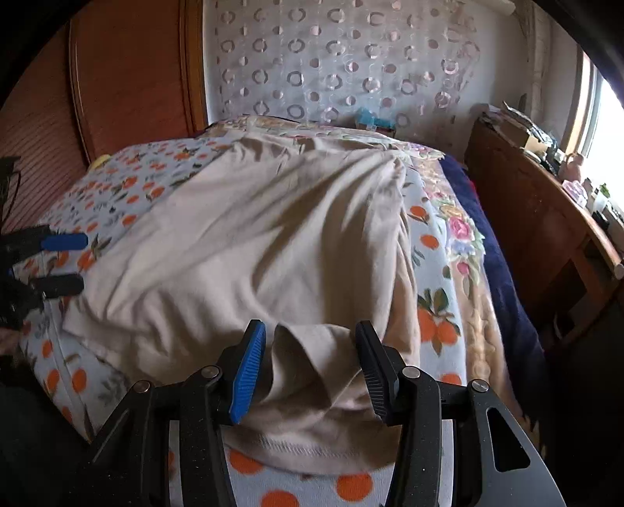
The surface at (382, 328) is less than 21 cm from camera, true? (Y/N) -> Y
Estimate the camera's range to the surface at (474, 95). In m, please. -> 1.255 m
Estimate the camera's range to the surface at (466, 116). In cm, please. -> 142.1 cm
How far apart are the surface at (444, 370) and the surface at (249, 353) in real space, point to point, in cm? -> 12.7 cm
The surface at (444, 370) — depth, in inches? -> 5.3 in
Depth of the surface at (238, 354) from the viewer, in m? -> 0.084 m
